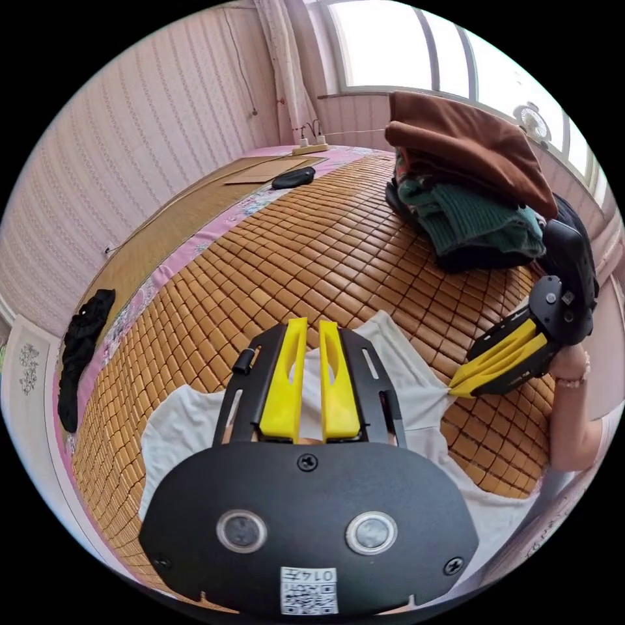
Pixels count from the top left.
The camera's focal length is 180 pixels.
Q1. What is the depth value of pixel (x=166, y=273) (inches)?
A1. 16.4 inches

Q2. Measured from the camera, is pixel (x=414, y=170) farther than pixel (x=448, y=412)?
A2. Yes

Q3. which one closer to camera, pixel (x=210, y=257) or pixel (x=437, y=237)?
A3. Pixel (x=437, y=237)

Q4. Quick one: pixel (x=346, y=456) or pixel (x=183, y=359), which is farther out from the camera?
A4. Pixel (x=183, y=359)

